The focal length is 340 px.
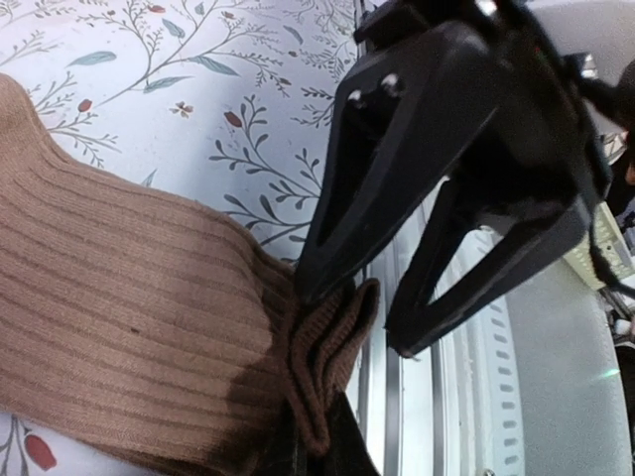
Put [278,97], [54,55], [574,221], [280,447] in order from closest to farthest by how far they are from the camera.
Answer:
[280,447]
[574,221]
[54,55]
[278,97]

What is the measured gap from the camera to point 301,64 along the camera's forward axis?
21.7 cm

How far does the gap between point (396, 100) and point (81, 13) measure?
18.2 centimetres

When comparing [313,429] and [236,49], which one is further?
[236,49]

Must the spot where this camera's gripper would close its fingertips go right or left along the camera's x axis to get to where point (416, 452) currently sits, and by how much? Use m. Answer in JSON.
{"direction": "right", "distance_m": 0.042}

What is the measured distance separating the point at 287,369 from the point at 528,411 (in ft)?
0.608

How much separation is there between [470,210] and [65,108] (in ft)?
0.544

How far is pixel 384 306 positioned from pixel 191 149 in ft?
0.355

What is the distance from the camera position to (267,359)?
0.091 meters

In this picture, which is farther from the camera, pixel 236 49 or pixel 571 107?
pixel 236 49

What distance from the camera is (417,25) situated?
0.289ft

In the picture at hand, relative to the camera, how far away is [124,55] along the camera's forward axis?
0.135 m

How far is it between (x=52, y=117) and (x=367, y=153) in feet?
0.403

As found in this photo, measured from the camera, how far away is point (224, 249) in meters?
0.103

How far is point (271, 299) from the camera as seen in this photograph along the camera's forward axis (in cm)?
10.4

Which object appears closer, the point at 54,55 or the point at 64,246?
the point at 64,246

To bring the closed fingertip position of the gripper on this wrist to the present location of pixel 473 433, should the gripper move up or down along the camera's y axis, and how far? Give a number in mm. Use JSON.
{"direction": "down", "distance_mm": 48}

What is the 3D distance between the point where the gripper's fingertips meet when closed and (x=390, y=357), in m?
0.053

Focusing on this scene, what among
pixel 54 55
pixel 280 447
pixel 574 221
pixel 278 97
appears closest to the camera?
pixel 280 447

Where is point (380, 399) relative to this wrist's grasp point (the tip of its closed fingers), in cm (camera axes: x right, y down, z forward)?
(2.6, 1.4, 2.8)

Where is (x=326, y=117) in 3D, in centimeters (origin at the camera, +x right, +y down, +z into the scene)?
(0.8, -7.1, 19.9)

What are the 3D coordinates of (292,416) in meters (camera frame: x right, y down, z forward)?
(-0.006, 0.046, 0.076)

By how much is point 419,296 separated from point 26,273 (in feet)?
0.408

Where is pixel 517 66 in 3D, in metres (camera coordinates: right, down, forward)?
(0.050, -0.041, 0.066)

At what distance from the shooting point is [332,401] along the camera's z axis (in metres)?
0.082

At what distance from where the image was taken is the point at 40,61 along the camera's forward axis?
0.105 m

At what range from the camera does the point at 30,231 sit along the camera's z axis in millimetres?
74
